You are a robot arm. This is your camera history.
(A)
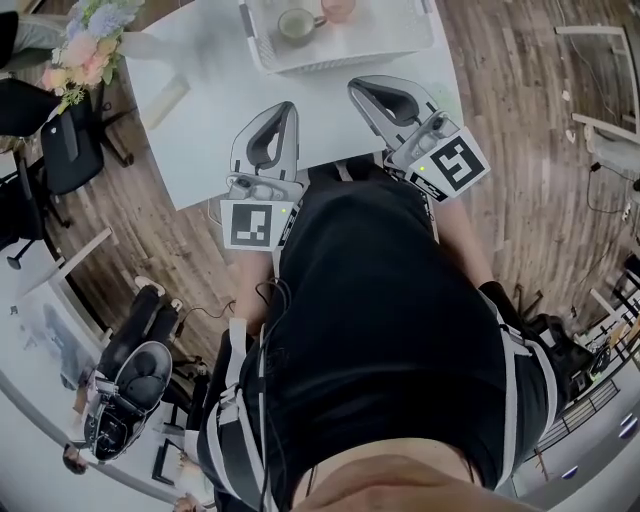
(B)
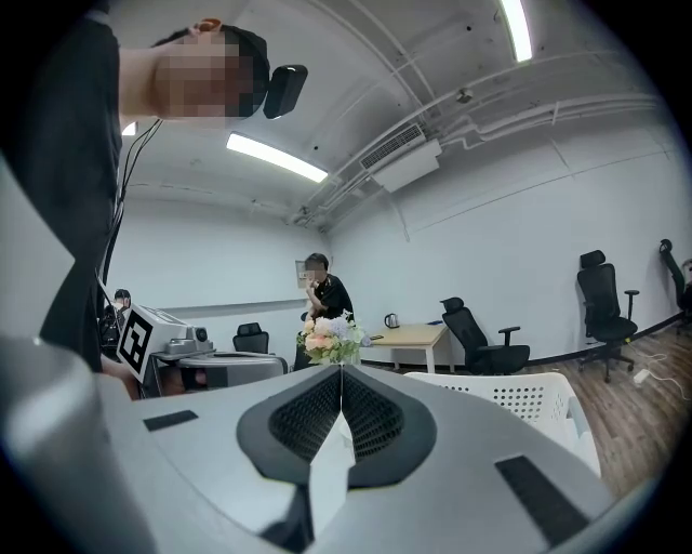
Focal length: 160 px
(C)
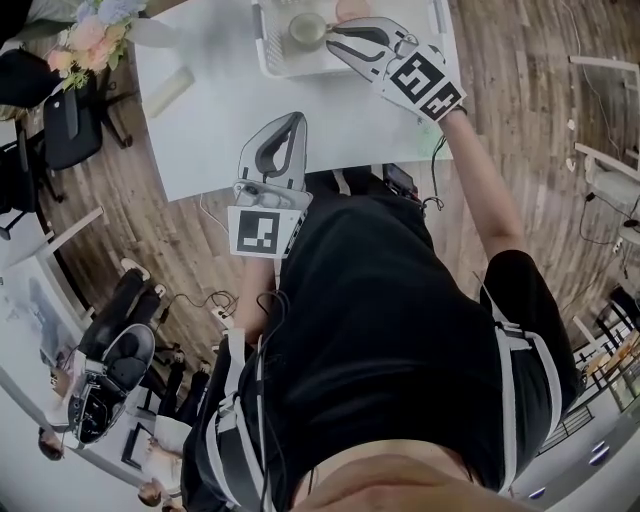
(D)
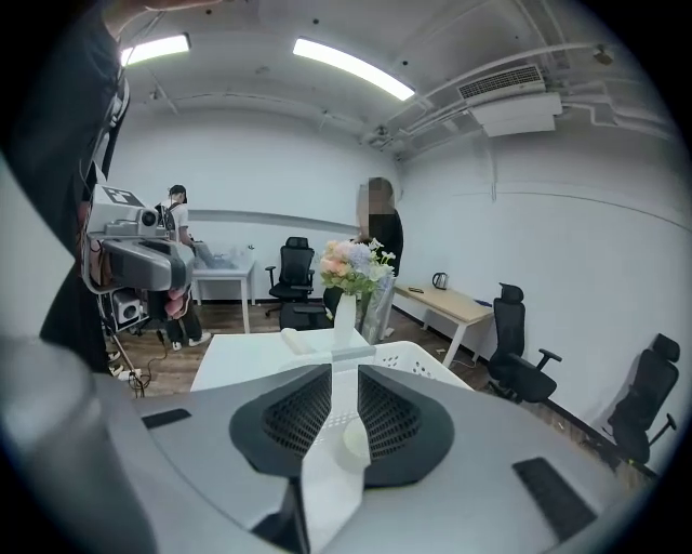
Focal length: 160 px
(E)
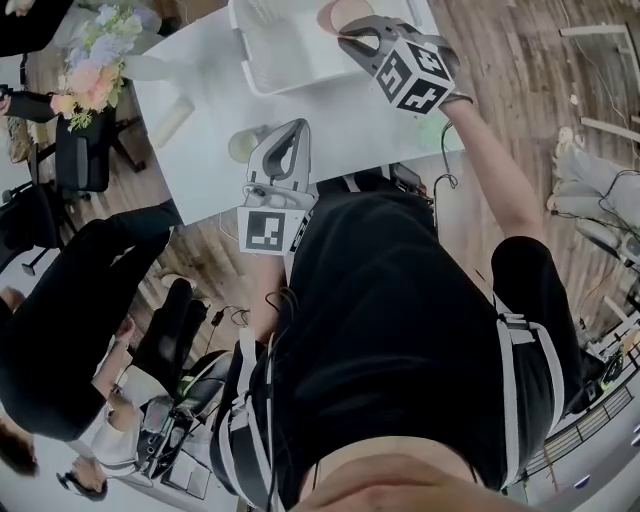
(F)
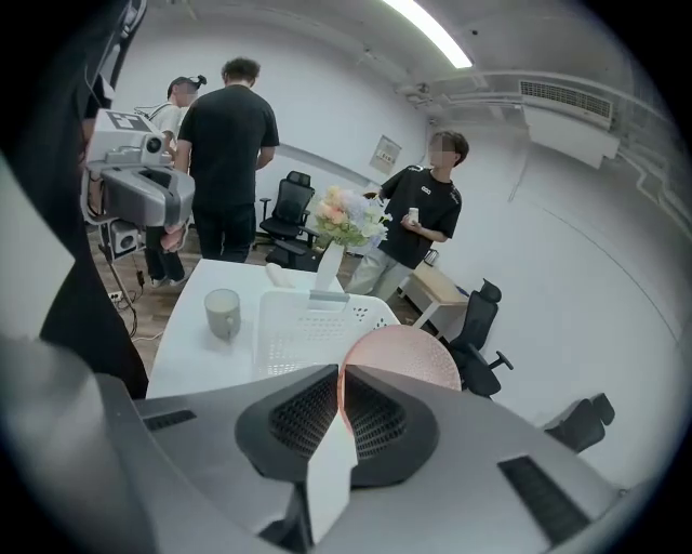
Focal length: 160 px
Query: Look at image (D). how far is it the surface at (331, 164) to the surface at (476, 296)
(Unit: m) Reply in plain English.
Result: The surface at (331, 164) and the surface at (476, 296) are 2.94 m apart.
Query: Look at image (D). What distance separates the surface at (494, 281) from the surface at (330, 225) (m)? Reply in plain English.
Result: Taking depth into account, the surface at (494, 281) and the surface at (330, 225) are 2.55 m apart.
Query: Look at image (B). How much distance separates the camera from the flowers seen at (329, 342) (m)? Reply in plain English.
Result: From the lens, the flowers seen at (329, 342) is about 0.55 m away.
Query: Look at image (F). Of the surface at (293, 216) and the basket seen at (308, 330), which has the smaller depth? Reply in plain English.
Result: Of the basket seen at (308, 330) and the surface at (293, 216), the one nearer the lens is the basket seen at (308, 330).
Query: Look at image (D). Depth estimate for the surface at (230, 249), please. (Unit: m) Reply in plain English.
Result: The surface at (230, 249) is at a depth of 1.54 m.
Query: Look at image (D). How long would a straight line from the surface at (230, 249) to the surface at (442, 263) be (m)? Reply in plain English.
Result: Straight-line distance, the surface at (230, 249) to the surface at (442, 263): 2.83 m.
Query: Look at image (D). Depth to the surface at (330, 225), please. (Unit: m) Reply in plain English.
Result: The distance from the camera to the surface at (330, 225) is 2.69 m.
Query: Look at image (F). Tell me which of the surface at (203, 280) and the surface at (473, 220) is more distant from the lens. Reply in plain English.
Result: Of the two, the surface at (203, 280) and the surface at (473, 220), the farther is the surface at (473, 220).
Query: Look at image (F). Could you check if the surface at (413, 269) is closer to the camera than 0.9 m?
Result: No.
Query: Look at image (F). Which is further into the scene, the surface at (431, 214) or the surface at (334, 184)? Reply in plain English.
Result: Looking at the surface at (431, 214) and the surface at (334, 184), the one further back is the surface at (334, 184).
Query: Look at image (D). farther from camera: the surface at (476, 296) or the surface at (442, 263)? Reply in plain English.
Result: Out of the surface at (476, 296) and the surface at (442, 263), the one further from the camera is the surface at (442, 263).
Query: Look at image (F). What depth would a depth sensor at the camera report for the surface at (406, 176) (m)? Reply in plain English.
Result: The depth of the surface at (406, 176) is 0.98 m.
